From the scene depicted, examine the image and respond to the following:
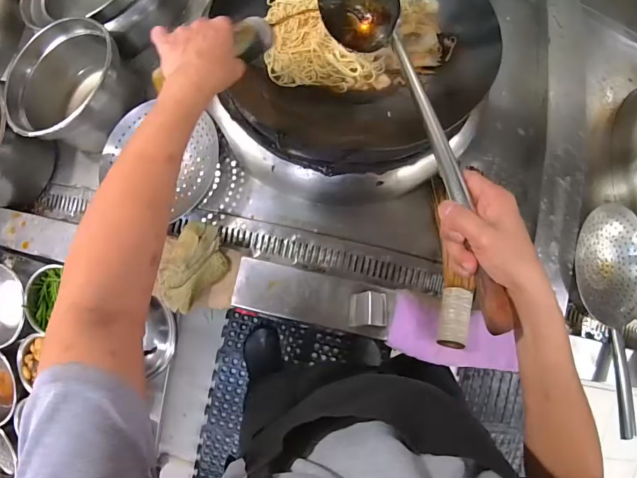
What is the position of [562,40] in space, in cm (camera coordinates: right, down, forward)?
(48.9, -41.7, 70.1)

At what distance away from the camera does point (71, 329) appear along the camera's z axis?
281 millimetres

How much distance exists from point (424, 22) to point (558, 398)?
0.59m

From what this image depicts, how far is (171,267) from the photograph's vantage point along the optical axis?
63.9 cm

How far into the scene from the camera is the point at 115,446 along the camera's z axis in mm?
228

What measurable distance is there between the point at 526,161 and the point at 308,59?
1.471 ft

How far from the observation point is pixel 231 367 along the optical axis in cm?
133.1

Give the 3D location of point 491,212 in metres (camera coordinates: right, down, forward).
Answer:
(0.165, -0.028, 0.387)

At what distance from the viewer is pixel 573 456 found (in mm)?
337

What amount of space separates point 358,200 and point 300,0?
366mm

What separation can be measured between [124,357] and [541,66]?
2.959 ft

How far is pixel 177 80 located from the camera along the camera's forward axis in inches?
15.62

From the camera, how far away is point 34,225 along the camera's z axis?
68.6 centimetres

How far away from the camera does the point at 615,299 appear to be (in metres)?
0.70

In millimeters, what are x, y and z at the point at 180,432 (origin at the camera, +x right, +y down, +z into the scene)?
(-479, 660, 1320)

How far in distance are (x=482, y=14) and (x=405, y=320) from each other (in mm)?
497

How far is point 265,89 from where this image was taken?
60.6 centimetres
